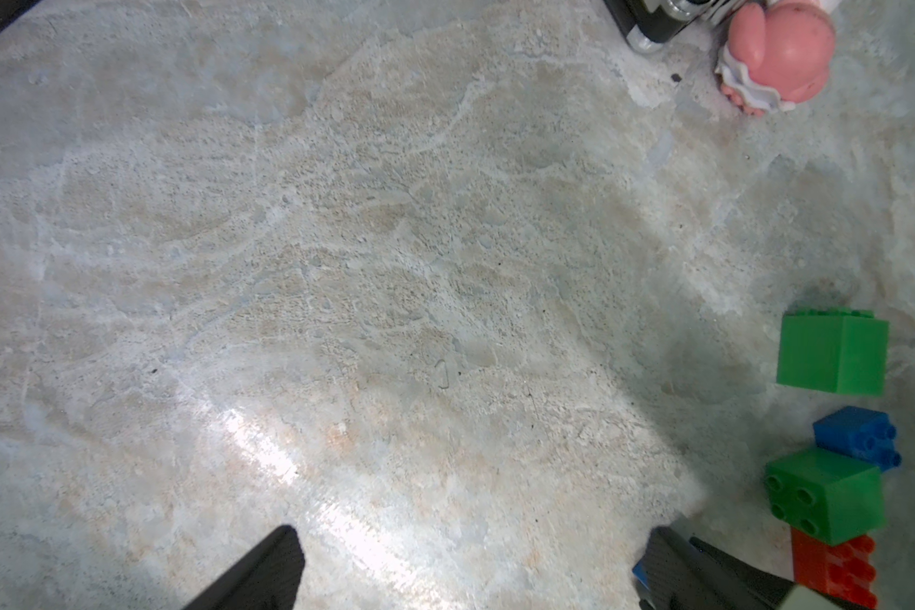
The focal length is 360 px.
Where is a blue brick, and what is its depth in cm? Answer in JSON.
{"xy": [855, 433], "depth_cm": 20.9}
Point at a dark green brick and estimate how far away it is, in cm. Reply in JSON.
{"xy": [823, 488], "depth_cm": 19.0}
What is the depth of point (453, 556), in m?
0.179
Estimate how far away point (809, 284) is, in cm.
22.0
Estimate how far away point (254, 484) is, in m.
0.159
